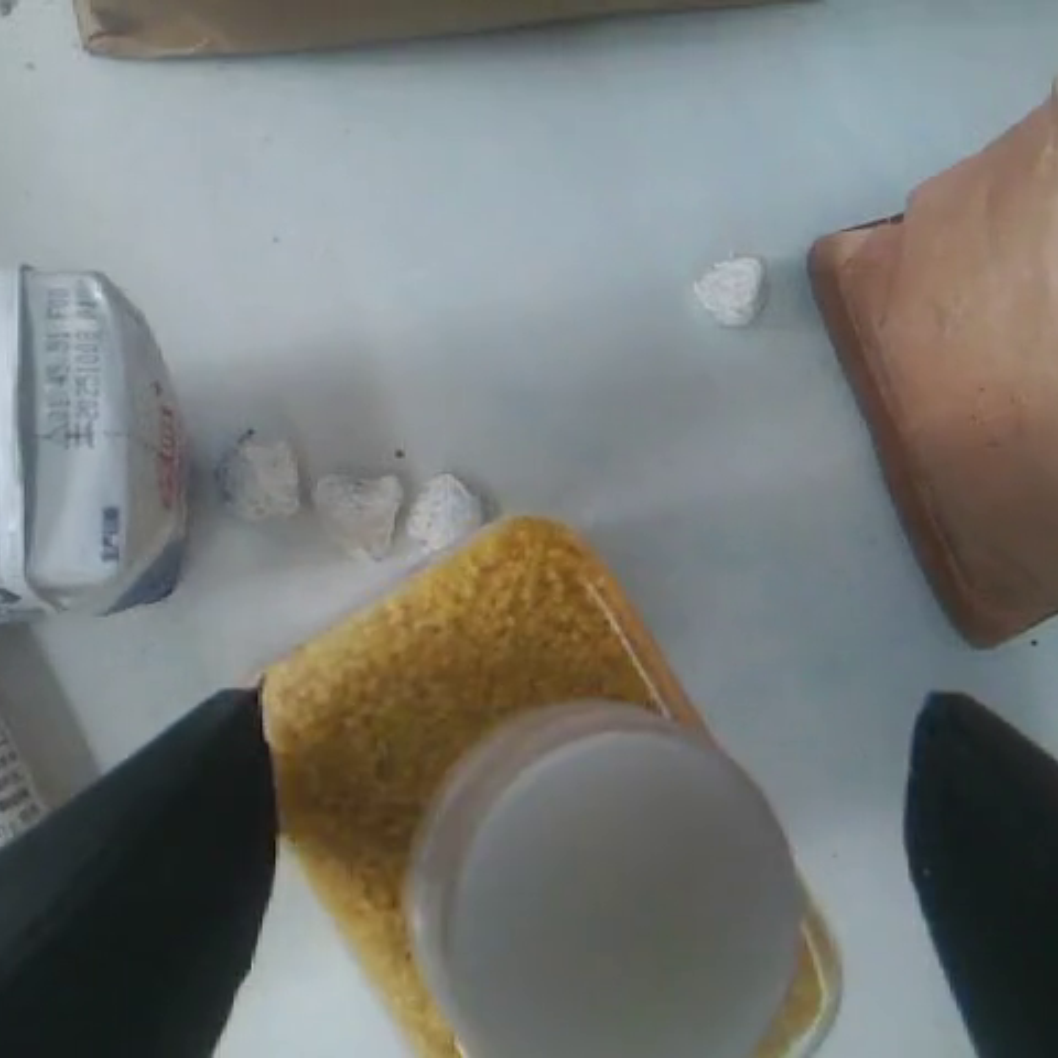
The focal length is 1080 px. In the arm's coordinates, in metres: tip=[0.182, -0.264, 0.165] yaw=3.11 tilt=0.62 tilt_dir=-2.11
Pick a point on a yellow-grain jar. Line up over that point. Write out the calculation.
Yellow-grain jar: at (543, 662)
Spot straight below the gripper: (598, 769)
Error right in the image ≈ -0.003 m
Error up in the image ≈ 0.011 m
Image right, in the arm's axes = (cos(yaw), sin(yaw)) = (cos(3.11), sin(3.11)) = (-1.000, 0.032)
Image up, in the arm's axes = (-sin(yaw), cos(yaw)) = (-0.032, -1.000)
Move = error right * image right + error up * image up = -0.003 * (-1.000, 0.032) + 0.011 * (-0.032, -1.000) = (0.003, -0.011) m
Goal = tip + move = (0.182, -0.264) + (0.003, -0.011) = (0.185, -0.275) m
Distance to move = sqrt(0.003^2 + (-0.011)^2) = 0.011 m
Lined up to begin with (within 0.02 m)? 0.011 < 0.02, so yes
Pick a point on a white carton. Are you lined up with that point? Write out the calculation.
White carton: at (25, 439)
Spot straight below the gripper: (598, 769)
Error right in the image ≈ -0.065 m
Error up in the image ≈ 0.041 m
Image right, in the arm's axes = (cos(yaw), sin(yaw)) = (cos(3.11), sin(3.11)) = (-1.000, 0.032)
Image up, in the arm's axes = (-sin(yaw), cos(yaw)) = (-0.032, -1.000)
Move = error right * image right + error up * image up = -0.065 * (-1.000, 0.032) + 0.041 * (-0.032, -1.000) = (0.064, -0.043) m
Goal = tip + move = (0.182, -0.264) + (0.064, -0.043) = (0.246, -0.307) m
Distance to move = sqrt(0.064^2 + (-0.043)^2) = 0.077 m
Lined up (within 0.02 m)? 0.077 >= 0.02, so no
